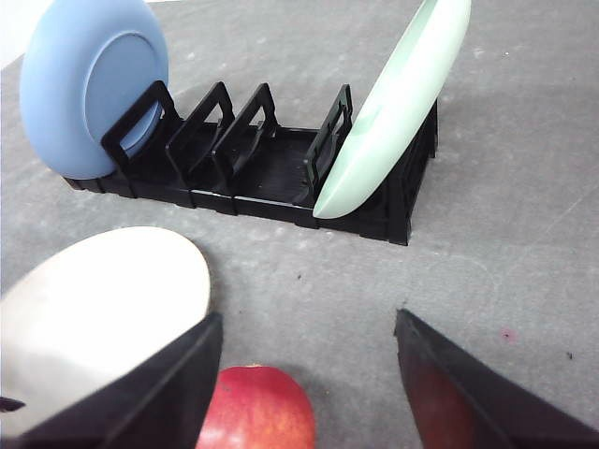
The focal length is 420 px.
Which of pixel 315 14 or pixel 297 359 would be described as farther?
pixel 315 14

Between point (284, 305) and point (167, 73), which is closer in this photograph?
point (284, 305)

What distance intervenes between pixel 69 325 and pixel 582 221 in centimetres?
43.6

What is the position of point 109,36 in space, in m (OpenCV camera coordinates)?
(-0.176, -0.167, 0.379)

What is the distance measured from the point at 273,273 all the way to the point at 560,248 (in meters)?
0.224

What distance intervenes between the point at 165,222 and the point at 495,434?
0.411 metres

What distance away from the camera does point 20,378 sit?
35.5 cm

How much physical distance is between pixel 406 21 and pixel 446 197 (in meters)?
0.331

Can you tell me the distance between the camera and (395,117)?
23.5 cm

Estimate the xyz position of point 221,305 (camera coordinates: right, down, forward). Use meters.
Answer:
(-0.073, 0.069, 0.356)

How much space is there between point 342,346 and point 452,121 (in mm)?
261

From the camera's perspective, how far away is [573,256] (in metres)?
0.310

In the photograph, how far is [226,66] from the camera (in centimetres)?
61.8

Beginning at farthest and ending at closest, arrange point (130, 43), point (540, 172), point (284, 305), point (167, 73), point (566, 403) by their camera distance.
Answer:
point (167, 73) > point (130, 43) > point (540, 172) > point (284, 305) > point (566, 403)

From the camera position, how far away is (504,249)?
32.7cm

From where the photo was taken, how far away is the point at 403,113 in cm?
23.5

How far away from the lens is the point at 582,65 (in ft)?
1.440

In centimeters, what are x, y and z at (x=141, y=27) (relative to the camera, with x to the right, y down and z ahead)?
(-16.1, -19.0, 41.2)

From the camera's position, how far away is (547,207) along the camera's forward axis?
1.121ft

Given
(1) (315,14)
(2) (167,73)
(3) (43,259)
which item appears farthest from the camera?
(1) (315,14)

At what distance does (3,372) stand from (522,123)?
0.519 meters

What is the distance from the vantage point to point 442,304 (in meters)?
0.310
